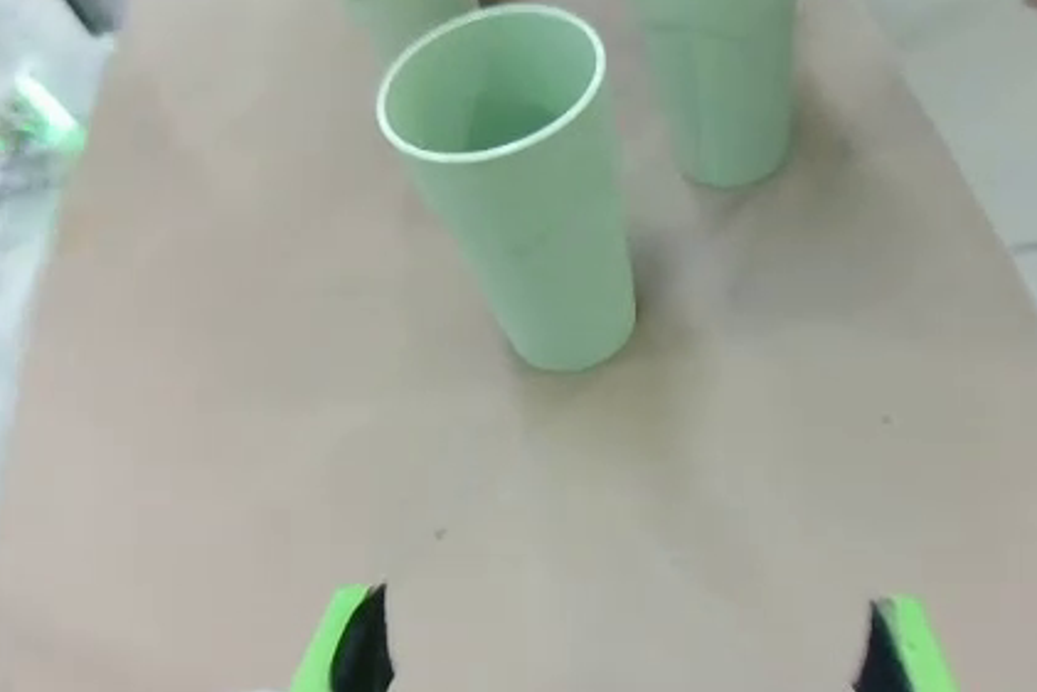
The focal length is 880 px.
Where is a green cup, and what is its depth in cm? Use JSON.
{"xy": [493, 109], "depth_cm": 37.6}
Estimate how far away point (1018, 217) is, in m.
1.515
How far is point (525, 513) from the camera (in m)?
0.398
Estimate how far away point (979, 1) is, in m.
1.875
